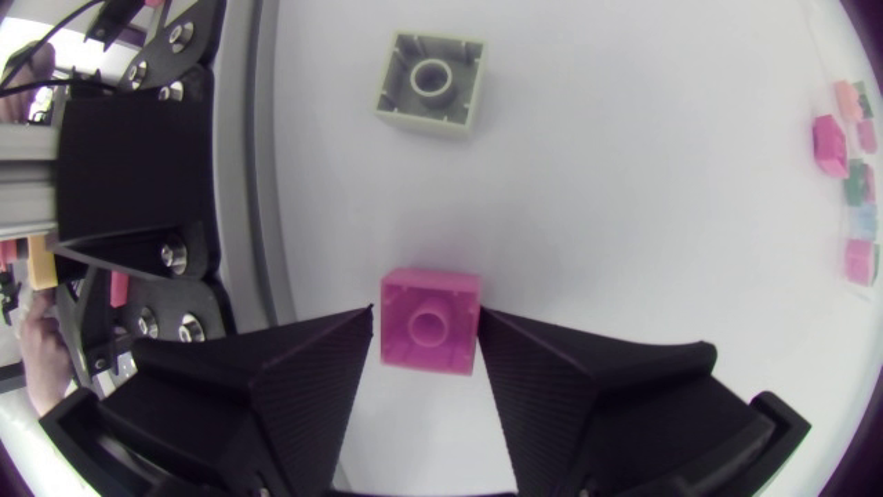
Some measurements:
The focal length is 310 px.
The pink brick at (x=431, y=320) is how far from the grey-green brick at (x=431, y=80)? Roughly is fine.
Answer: Around 86 millimeters.
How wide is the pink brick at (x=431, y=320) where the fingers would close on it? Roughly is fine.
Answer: Around 37 millimeters.
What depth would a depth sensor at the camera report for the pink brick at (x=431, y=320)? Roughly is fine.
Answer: Around 114 millimeters.
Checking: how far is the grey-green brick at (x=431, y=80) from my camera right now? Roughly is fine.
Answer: Around 97 millimeters.
